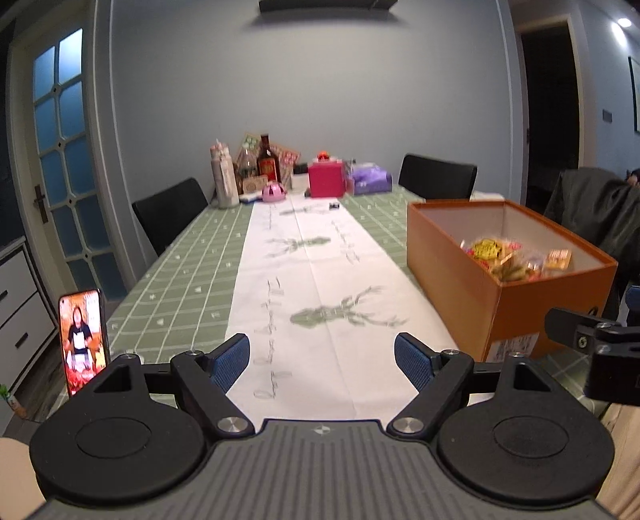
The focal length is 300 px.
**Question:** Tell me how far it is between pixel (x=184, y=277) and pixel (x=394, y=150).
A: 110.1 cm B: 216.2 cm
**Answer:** A: 110.1 cm

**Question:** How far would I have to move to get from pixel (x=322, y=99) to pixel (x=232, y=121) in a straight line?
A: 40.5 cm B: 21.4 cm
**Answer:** A: 40.5 cm

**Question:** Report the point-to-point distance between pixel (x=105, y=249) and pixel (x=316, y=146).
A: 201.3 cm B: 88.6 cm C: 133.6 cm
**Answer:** C: 133.6 cm

